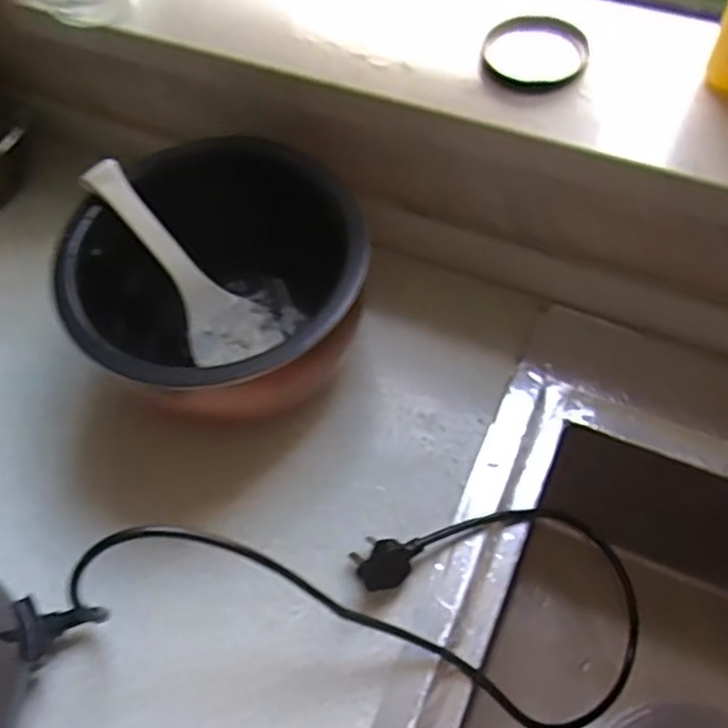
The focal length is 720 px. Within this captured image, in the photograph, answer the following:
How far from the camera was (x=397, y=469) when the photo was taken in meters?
0.528

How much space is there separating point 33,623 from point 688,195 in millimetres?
493

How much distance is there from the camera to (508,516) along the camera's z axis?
1.670 feet

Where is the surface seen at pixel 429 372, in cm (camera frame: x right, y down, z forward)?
(5.2, 0.7, 57.0)

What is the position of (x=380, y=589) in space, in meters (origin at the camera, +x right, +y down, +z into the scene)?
(0.011, 0.146, 0.466)

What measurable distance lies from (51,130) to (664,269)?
0.544 meters

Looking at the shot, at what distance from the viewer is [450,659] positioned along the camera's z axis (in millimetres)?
455

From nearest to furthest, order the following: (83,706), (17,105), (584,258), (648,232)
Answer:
(83,706), (648,232), (584,258), (17,105)

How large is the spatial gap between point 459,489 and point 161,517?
0.697 ft

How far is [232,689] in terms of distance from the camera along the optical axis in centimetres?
46.1

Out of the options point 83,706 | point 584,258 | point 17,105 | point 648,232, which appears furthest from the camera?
point 17,105

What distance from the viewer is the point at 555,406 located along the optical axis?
0.543 meters

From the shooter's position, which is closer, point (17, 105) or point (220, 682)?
point (220, 682)

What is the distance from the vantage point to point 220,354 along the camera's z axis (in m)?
0.551

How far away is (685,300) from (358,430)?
27.1 centimetres

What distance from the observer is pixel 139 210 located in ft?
1.698

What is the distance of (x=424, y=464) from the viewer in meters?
0.529

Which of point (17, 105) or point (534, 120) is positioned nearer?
point (534, 120)

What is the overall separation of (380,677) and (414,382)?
0.215 meters

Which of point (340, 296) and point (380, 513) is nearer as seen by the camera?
point (340, 296)

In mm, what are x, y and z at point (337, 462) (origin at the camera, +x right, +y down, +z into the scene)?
(-19, 73, 534)

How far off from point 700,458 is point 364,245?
28.9 cm

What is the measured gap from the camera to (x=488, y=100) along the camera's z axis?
47.9cm
